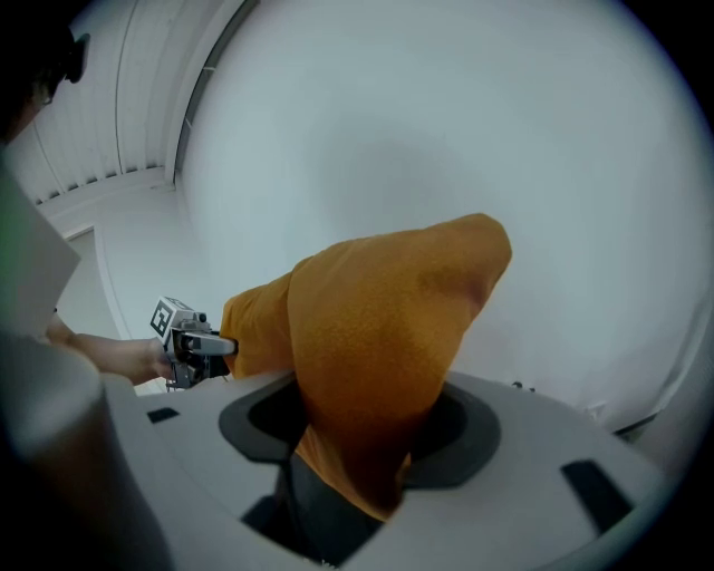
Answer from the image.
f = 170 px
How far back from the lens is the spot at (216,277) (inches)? The camera sees the spot at (216,277) at a depth of 44.9 inches.
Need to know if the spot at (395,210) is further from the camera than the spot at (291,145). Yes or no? no
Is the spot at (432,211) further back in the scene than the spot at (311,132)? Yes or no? no
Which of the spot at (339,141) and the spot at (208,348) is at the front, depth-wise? Between the spot at (339,141) and the spot at (208,348), the lens is nearest to the spot at (208,348).
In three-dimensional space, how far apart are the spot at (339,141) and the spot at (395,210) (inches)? Measured in 3D, the distance from the spot at (339,141) to the spot at (395,210) is 8.8 inches.
